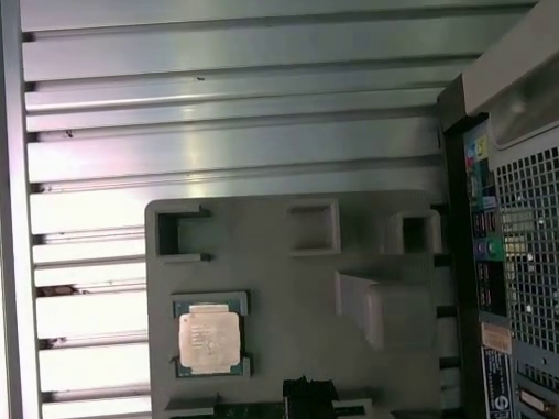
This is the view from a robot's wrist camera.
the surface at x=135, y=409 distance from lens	322 mm.
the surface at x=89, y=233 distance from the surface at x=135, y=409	139 mm.
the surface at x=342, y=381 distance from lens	320 mm.
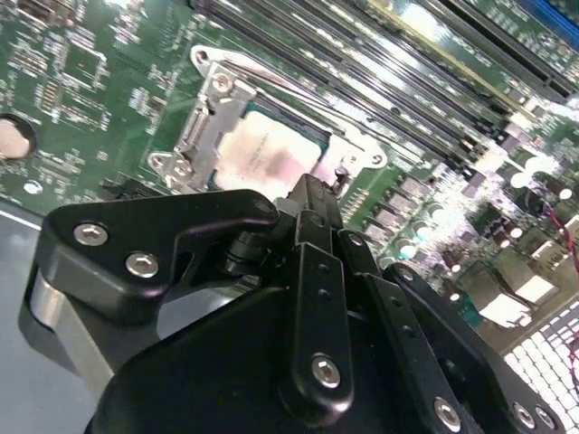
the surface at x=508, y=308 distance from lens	192 mm.
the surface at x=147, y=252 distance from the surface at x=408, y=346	60 mm.
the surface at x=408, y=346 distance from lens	79 mm.
